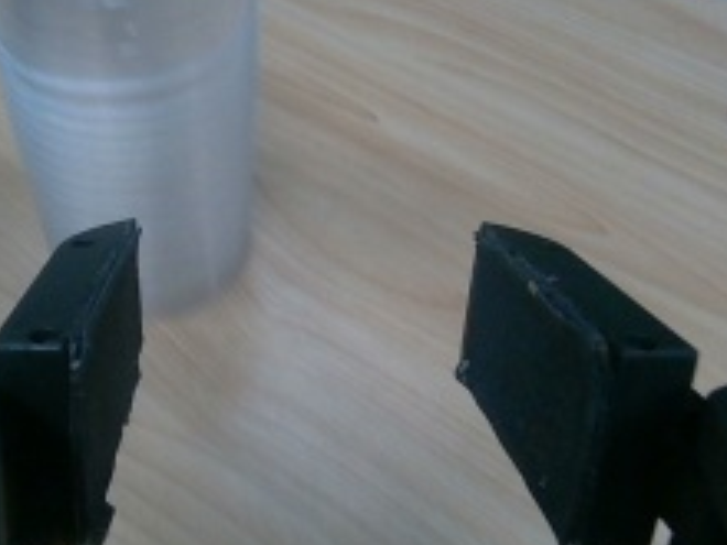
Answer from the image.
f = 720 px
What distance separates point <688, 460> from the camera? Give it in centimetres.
about 7.9 cm
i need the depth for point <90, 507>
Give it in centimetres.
about 7.4 cm
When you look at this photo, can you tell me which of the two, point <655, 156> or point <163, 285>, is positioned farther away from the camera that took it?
point <655, 156>
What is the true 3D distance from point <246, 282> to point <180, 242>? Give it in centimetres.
about 4.5 cm
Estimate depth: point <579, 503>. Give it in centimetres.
about 8.2 cm
